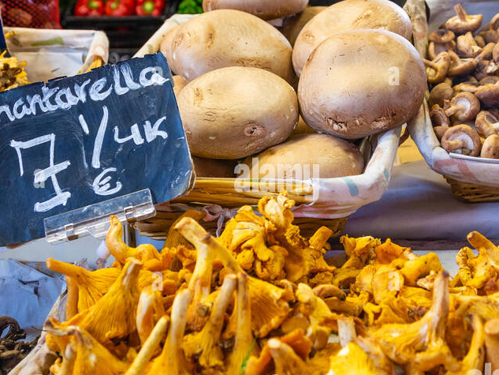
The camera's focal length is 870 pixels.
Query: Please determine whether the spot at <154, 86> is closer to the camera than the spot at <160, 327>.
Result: no
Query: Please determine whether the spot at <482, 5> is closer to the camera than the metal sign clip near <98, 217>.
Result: no
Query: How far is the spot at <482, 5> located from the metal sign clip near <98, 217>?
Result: 59.2 cm
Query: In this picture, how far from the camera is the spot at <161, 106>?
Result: 67.8 cm
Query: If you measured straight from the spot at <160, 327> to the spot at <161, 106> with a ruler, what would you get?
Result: 20.9 cm
